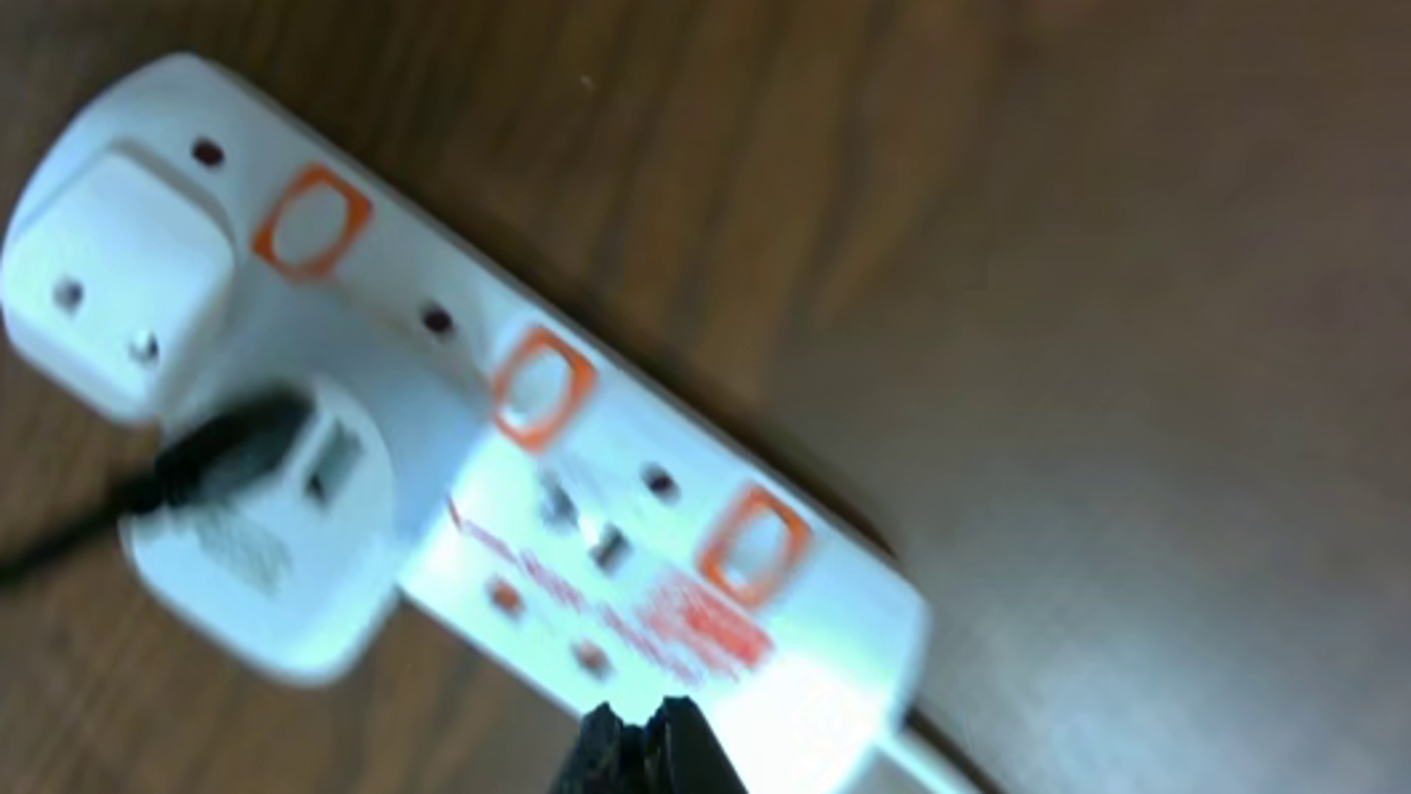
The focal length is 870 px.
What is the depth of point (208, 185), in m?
0.17
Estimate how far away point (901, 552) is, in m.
0.20
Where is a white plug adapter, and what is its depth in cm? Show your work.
Pixel: (118, 267)
Edges: (31, 216), (206, 342)
Apparent size = sqrt((206 - 31)^2 + (342 - 216)^2) = 216 px
Real size: about 4.1 cm
Distance = focal length * real size / apparent size = 870 * 4.1 / 216 = 16.5 cm
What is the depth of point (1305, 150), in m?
0.17
